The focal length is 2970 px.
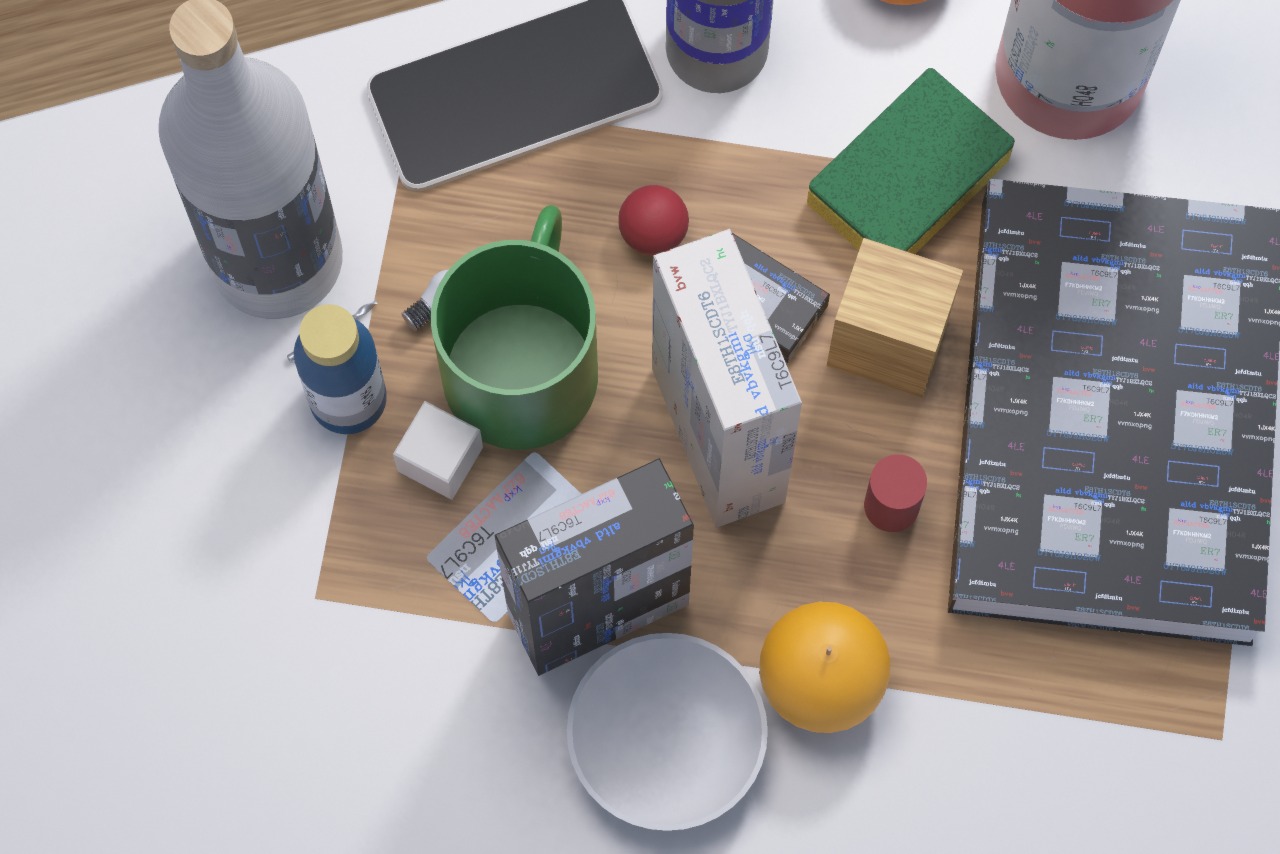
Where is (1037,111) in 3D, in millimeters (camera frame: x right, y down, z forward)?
(226, -179, 1686)

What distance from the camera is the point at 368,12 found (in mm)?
2734

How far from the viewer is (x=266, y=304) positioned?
1.650 m

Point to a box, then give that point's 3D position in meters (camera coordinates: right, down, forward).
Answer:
[597,566], at (-0.021, 0.069, 1.462)

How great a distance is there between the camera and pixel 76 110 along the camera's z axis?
67.40 inches

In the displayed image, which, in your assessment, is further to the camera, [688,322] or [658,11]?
[658,11]

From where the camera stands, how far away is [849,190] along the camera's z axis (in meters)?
1.666

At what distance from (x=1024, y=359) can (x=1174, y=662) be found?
184mm

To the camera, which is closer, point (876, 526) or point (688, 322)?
point (688, 322)

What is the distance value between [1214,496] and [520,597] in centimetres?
39.3

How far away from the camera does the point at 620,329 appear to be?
167.1 centimetres

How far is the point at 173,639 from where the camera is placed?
5.304 feet

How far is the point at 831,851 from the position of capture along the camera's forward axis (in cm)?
158.1

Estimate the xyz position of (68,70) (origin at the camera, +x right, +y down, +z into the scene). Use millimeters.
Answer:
(-523, -326, 2716)

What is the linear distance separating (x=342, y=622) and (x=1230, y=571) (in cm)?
48.1

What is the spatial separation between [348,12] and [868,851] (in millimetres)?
1361

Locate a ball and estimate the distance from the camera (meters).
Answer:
(653, 220), 1.650 meters

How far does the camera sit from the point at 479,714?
1.604 metres

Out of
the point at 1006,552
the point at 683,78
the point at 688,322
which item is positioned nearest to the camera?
the point at 688,322
